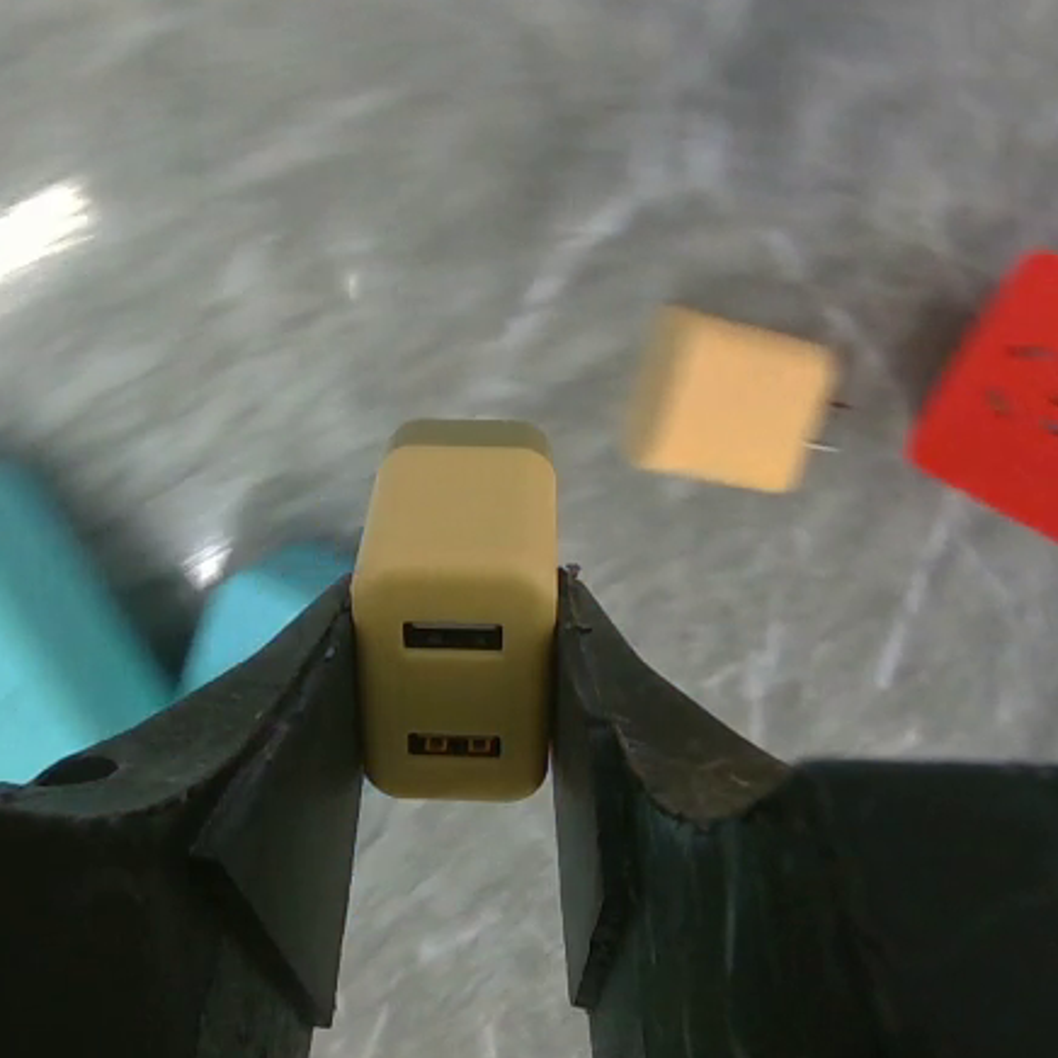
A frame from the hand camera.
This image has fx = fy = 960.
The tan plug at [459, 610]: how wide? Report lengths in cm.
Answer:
That'd be about 2.6 cm.
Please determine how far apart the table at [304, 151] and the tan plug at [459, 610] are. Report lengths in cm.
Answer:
About 15.3 cm.
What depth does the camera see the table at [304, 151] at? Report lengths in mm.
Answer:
I'd estimate 233 mm.
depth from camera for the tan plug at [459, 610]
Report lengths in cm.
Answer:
12.4 cm or so.
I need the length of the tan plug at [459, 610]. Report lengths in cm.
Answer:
Around 5.6 cm long.
